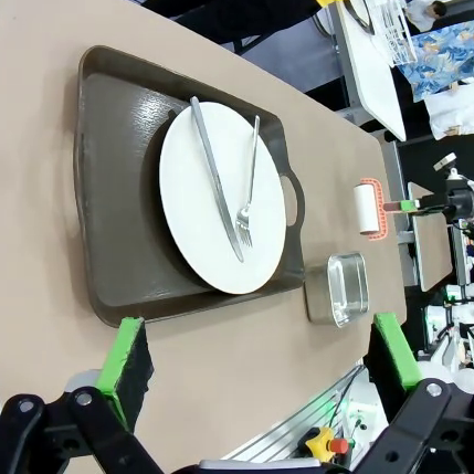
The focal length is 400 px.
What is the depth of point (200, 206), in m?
0.48
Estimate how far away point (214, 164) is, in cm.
50.2
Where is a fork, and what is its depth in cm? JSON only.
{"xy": [243, 217], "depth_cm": 55.2}
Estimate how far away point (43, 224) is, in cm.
32.7
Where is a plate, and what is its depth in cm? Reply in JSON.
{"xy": [191, 211], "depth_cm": 46.7}
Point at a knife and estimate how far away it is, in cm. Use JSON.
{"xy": [218, 191], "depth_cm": 50.8}
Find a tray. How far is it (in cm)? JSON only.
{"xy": [139, 275], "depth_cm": 40.8}
